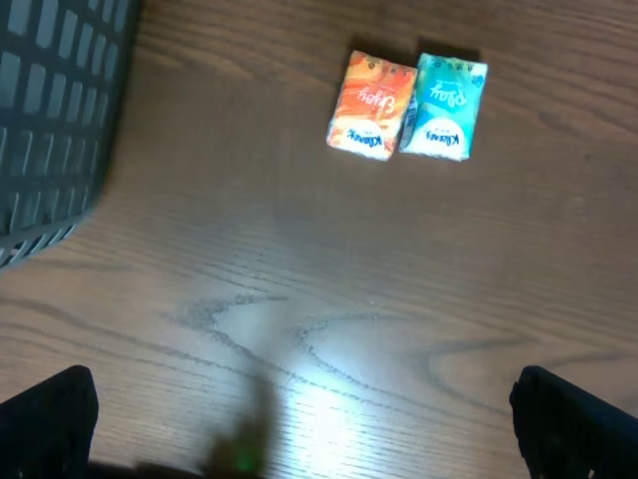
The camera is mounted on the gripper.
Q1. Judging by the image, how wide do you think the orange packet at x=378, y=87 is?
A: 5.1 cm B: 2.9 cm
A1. A: 5.1 cm

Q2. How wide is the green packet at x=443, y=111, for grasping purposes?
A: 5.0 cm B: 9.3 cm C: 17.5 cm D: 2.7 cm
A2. A: 5.0 cm

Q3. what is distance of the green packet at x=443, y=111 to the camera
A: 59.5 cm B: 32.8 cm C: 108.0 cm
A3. B: 32.8 cm

